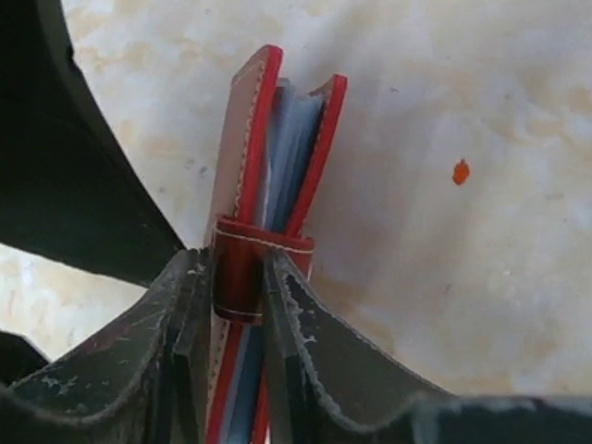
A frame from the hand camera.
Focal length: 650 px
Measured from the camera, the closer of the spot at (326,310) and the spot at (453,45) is the spot at (326,310).
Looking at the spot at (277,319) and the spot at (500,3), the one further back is the spot at (500,3).
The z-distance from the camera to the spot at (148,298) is 11 cm.
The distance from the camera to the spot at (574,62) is 18 cm.
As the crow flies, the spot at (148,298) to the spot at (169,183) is 13 cm.
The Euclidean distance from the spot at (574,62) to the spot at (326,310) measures 12 cm.
